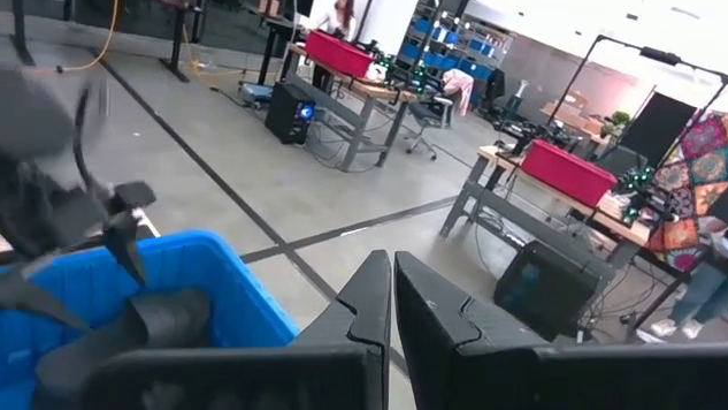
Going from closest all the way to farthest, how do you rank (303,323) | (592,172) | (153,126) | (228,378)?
1. (228,378)
2. (303,323)
3. (592,172)
4. (153,126)

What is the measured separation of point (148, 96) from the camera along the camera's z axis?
367.6cm

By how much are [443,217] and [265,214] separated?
1742 mm

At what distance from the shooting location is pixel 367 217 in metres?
3.114

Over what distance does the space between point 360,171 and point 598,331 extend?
2.437 meters

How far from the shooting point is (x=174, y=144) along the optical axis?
305.2 cm

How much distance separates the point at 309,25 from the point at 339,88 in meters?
0.800

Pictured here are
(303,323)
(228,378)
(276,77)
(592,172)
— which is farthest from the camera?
(276,77)

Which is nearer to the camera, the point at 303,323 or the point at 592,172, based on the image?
the point at 303,323

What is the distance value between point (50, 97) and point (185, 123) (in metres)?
3.489

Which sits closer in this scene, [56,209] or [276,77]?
[56,209]

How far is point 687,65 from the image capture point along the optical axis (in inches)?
104.03

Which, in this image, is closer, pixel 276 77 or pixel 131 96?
pixel 131 96

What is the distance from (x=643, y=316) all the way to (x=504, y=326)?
347.9cm

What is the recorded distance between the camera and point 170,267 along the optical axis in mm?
617

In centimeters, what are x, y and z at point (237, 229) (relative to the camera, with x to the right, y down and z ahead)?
(-81.8, 15.8, 242.2)

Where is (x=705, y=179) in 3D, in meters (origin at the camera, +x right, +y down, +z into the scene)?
(3.556, -0.269, 3.849)

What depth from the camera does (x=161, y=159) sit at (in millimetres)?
2813

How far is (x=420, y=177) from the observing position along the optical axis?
13.947 ft

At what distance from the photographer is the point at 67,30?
4.069m

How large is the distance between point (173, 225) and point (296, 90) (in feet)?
6.748

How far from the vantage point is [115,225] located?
1.335ft

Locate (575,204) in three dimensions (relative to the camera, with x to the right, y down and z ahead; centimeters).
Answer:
(140.7, -0.5, 247.4)
